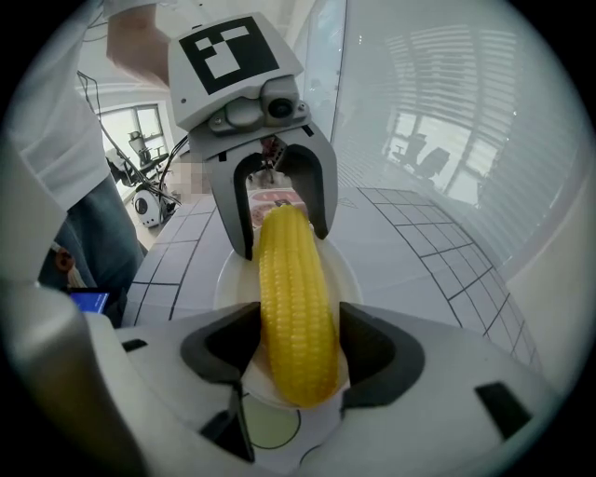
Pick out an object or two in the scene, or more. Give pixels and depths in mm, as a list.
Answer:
- corn cob (292, 298): 82 mm

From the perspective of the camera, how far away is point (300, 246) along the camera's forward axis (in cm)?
10.5

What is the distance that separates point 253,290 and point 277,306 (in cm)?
4.7

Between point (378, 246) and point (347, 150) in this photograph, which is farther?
point (347, 150)

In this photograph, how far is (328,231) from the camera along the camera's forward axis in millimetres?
138

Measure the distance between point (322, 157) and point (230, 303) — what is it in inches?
6.30

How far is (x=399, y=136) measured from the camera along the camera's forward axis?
1.190 ft

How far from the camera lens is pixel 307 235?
0.115 metres

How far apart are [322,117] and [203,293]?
4.243 ft

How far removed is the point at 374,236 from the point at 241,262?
6.96 inches

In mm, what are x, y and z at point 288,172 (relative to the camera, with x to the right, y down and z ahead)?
(-10, -73, 154)

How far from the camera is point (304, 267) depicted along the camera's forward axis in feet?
0.315

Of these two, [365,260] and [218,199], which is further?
[365,260]

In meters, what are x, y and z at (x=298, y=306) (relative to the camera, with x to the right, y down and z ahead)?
(0.001, 0.042, 0.078)

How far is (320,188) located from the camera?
0.408 feet

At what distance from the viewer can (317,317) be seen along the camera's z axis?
0.246ft

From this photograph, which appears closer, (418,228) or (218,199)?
(218,199)

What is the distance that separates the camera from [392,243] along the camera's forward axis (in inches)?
6.91
